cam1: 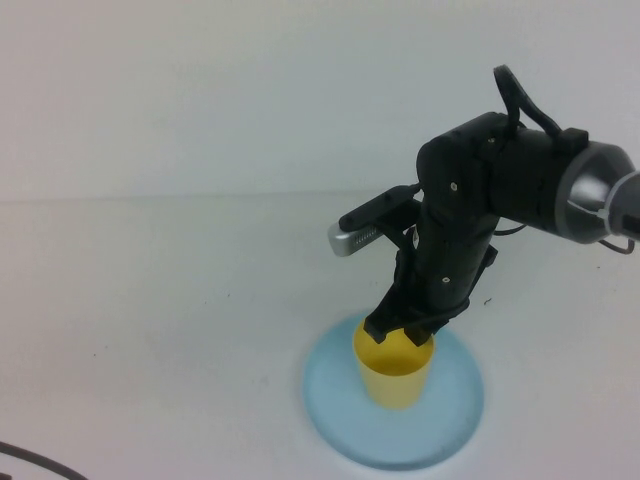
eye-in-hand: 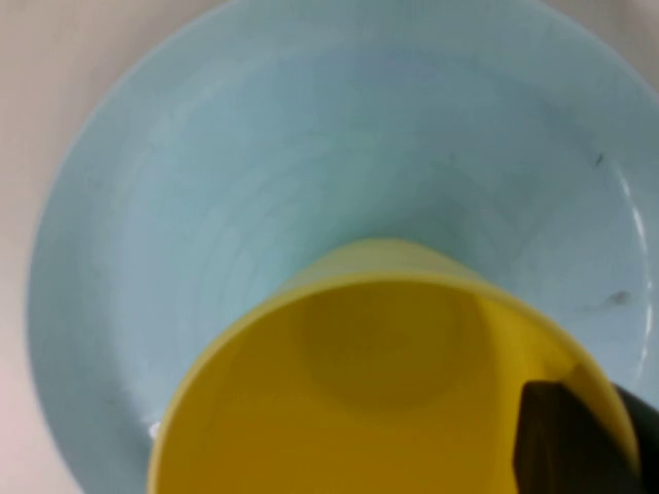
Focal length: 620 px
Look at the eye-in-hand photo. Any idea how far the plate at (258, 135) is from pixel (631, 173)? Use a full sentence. As the crow flies, the plate at (258, 135) to pixel (631, 173) is 11.1 cm.
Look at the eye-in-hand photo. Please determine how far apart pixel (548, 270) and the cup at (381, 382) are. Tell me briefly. Straight-line distance, pixel (548, 270) to the cup at (381, 382): 6.3 cm.
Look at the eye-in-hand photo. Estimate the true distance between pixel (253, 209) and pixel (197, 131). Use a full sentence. Taking depth into account, pixel (253, 209) and pixel (197, 131) are 2.9 cm apart.
